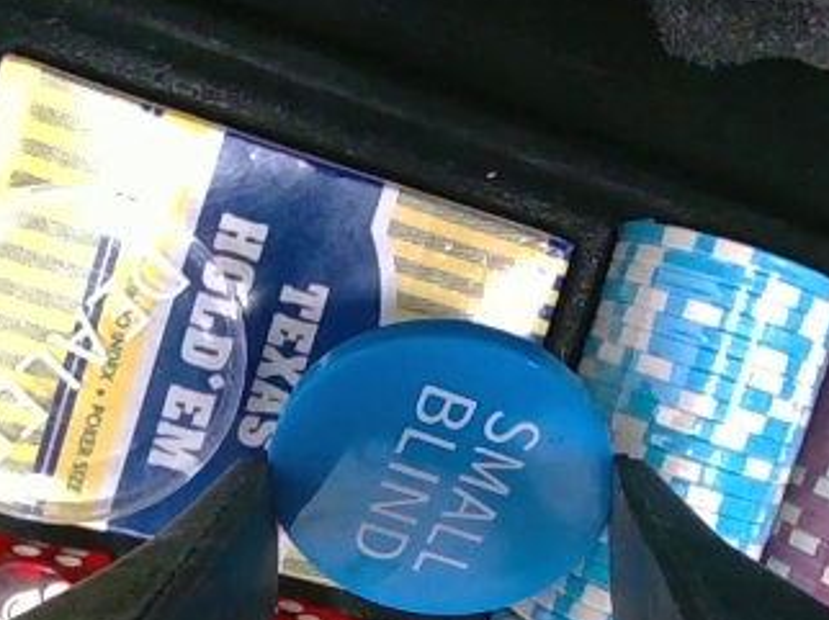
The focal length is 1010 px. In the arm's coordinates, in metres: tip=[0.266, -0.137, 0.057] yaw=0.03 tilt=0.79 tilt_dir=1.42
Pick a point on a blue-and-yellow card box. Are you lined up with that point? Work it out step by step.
Blue-and-yellow card box: at (317, 286)
Spot straight below the gripper: (449, 488)
Offset right in the picture ≈ -0.018 m
Offset up in the picture ≈ 0.030 m
Picture right, in the arm's axes = (cos(yaw), sin(yaw)) = (cos(0.03), sin(0.03)) = (1.000, 0.030)
Picture up, in the arm's axes = (-sin(yaw), cos(yaw)) = (-0.030, 1.000)
Move = offset right × picture right + offset up × picture up = -0.018 × (1.000, 0.030) + 0.030 × (-0.030, 1.000) = (-0.019, 0.029) m
Target = tip + move = (0.266, -0.137) + (-0.019, 0.029) = (0.247, -0.108) m
Length of the move = √((-0.019)² + 0.029²) = 0.035 m
Lined up (within 0.02 m)? 0.035 ≥ 0.02, so no
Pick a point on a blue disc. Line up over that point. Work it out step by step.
Blue disc: at (446, 461)
Spot straight below the gripper: (449, 488)
Offset right in the picture ≈ -0.002 m
Offset up in the picture ≈ 0.006 m
Picture right, in the arm's axes = (cos(yaw), sin(yaw)) = (cos(0.03), sin(0.03)) = (1.000, 0.030)
Picture up, in the arm's axes = (-sin(yaw), cos(yaw)) = (-0.030, 1.000)
Move = offset right × picture right + offset up × picture up = -0.002 × (1.000, 0.030) + 0.006 × (-0.030, 1.000) = (-0.002, 0.006) m
Target = tip + move = (0.266, -0.137) + (-0.002, 0.006) = (0.264, -0.131) m
Length of the move = √((-0.002)² + 0.006²) = 0.006 m
Lined up already (within 0.02 m)? 0.006 < 0.02, so yes
